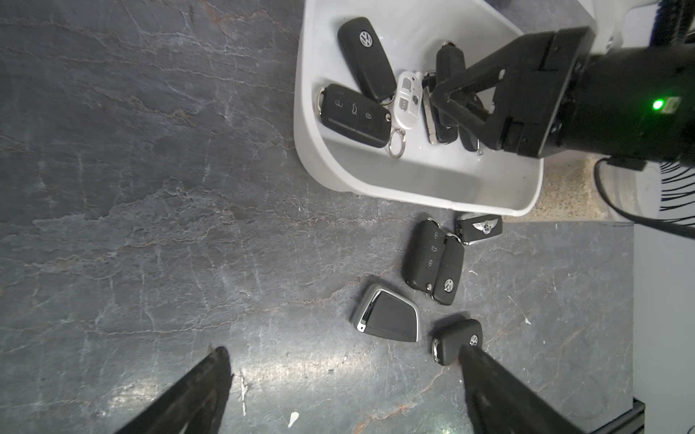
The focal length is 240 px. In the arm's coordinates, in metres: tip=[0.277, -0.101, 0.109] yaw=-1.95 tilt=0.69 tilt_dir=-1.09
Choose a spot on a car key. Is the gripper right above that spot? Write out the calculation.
Car key: at (356, 116)
Spot straight below the gripper: (281, 294)
Error right in the image ≈ 0.054 m
Error up in the image ≈ 0.131 m
Image right, in the arm's axes = (cos(yaw), sin(yaw)) = (cos(-1.95), sin(-1.95)) = (-0.370, -0.929)
Image up, in the arm's axes = (-sin(yaw), cos(yaw)) = (0.929, -0.370)
Move = error right · image right + error up · image up = 0.054 · (-0.370, -0.929) + 0.131 · (0.929, -0.370) = (0.102, -0.099) m
New position = tip + move = (0.277, -0.101) + (0.102, -0.099) = (0.379, -0.200) m
Length of the move = √(0.102² + (-0.099)²) = 0.142 m
Lined up (within 0.02 m)? 0.142 ≥ 0.02, so no
